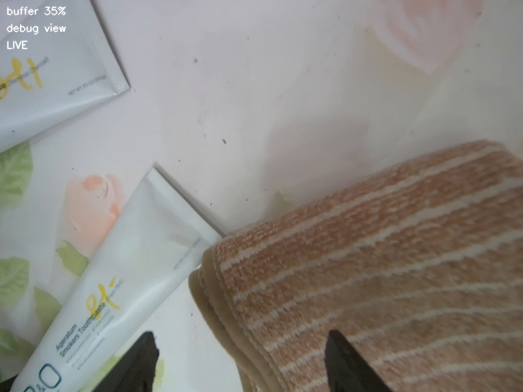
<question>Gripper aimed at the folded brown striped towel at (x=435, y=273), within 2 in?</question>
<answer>nope</answer>
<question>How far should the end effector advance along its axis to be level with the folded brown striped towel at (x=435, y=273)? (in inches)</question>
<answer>about 0.6 in</answer>
